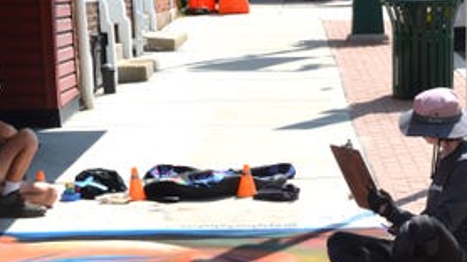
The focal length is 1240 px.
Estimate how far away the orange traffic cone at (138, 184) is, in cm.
1010.9
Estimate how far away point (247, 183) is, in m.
10.22
